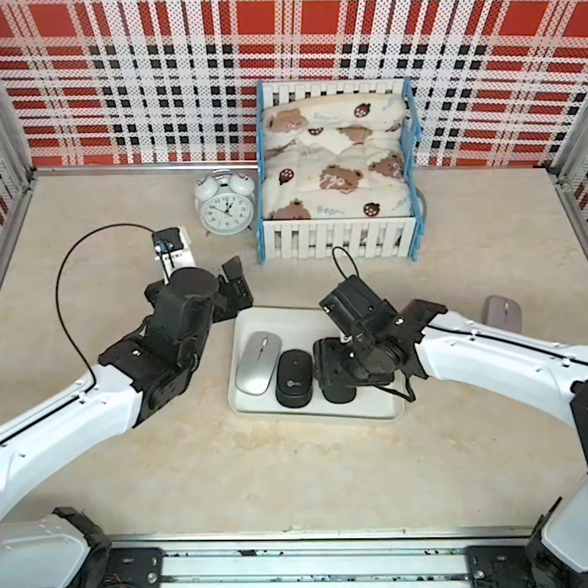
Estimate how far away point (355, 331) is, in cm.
71.5
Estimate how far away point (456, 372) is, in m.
0.595
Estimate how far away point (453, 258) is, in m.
1.115
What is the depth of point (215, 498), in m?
0.823
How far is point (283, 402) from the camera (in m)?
0.897
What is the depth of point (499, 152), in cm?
124.8
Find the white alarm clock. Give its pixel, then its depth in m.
(226, 201), 1.063 m
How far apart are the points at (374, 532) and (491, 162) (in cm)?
81.4
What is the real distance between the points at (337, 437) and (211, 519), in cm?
21.9
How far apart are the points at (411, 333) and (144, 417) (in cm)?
30.4
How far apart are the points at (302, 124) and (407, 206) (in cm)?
25.4
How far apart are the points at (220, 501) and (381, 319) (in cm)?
37.2
